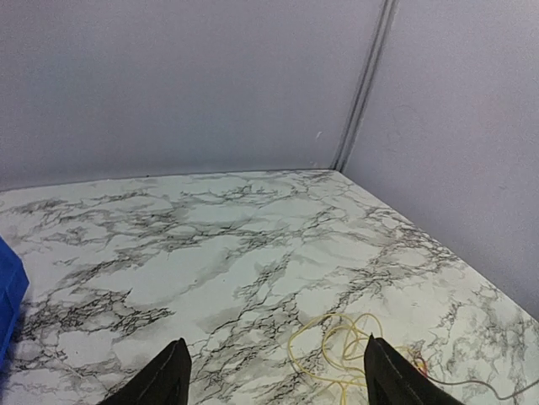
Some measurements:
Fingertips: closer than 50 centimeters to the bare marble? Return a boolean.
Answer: true
